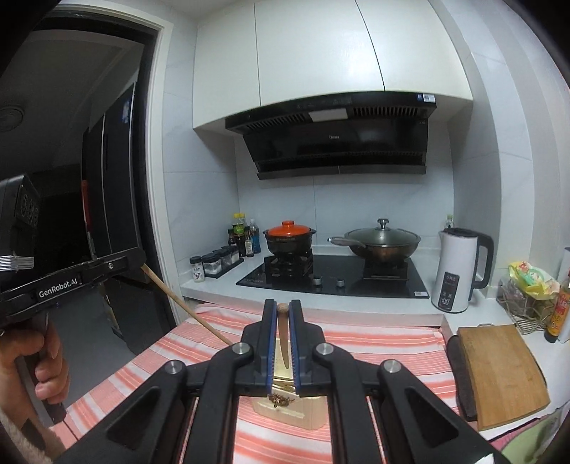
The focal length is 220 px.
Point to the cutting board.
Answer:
(499, 371)

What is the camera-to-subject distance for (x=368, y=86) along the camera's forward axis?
1.962ft

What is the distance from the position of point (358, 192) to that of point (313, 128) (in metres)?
0.413

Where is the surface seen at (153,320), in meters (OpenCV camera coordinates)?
(-0.694, 0.402, 0.996)

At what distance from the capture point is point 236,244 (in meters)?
1.232

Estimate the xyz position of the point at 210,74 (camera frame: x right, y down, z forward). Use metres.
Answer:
(-0.353, -0.859, 0.798)

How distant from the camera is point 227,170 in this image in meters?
1.224

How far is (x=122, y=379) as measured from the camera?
0.402 m

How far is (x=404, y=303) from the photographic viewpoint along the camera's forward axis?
617 mm

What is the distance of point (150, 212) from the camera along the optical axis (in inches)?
30.54

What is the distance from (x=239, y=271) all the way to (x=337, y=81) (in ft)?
3.115

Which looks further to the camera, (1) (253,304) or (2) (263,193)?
(2) (263,193)

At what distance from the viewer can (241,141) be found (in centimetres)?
124.6

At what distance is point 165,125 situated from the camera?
2.459 ft

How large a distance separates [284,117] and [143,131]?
1.985 ft

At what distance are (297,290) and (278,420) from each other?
1.654 feet

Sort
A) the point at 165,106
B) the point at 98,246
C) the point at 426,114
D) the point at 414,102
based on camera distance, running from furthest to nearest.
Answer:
the point at 98,246 > the point at 165,106 > the point at 426,114 > the point at 414,102

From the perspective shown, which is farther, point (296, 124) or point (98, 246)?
point (98, 246)
